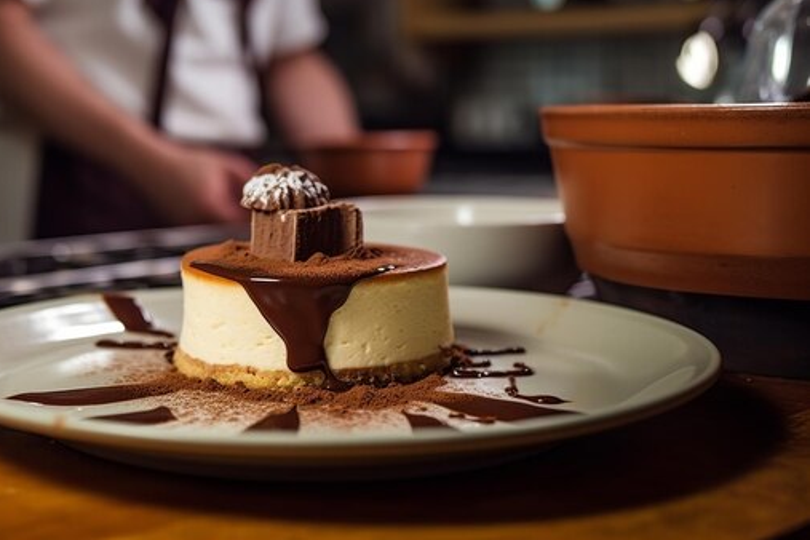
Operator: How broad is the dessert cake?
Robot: 9.2 cm
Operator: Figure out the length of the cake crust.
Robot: 9.3 cm
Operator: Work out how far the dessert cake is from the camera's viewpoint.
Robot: 62.7 cm
